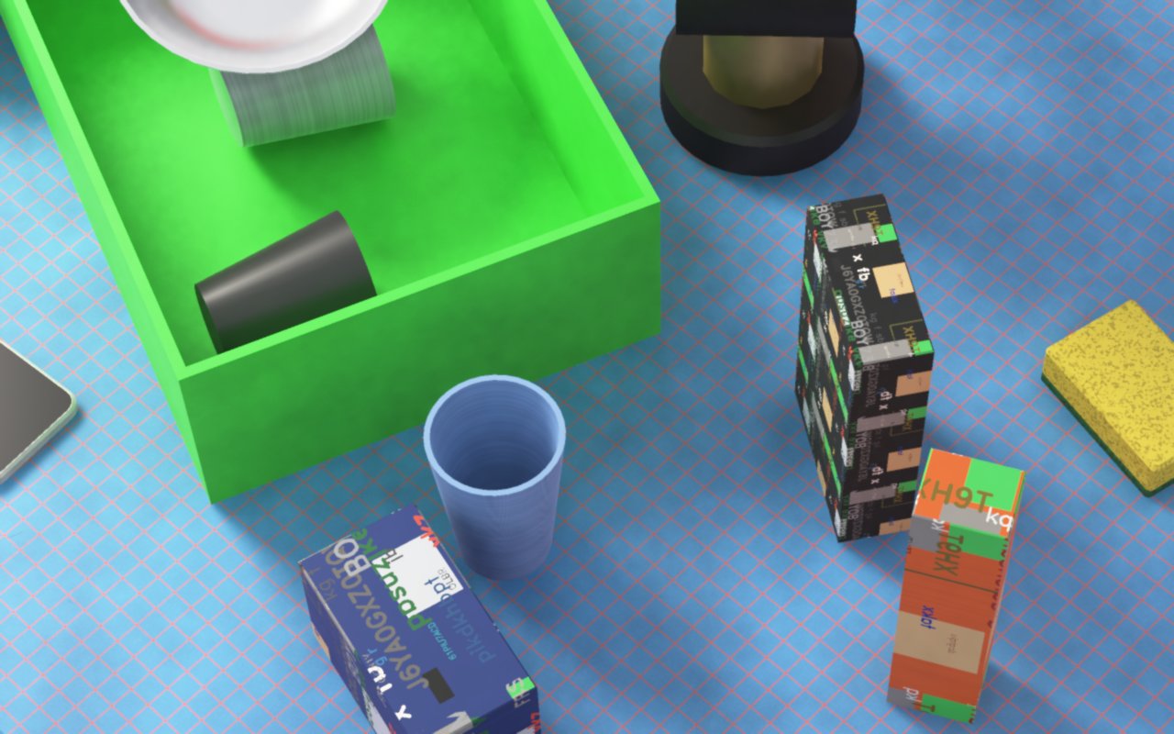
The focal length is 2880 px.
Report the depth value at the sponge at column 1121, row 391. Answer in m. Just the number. 1.50
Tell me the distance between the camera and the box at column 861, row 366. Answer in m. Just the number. 1.35
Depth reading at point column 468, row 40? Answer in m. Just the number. 1.68
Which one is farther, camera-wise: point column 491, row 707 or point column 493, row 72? point column 493, row 72
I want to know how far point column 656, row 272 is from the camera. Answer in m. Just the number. 1.52
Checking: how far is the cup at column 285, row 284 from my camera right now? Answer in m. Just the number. 1.50
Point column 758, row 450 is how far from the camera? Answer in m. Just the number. 1.52
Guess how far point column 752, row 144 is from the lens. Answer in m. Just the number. 1.59
